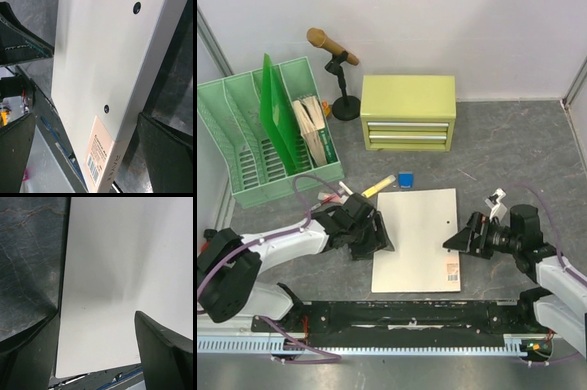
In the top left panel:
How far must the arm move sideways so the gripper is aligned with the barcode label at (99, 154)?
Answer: right 1.5cm
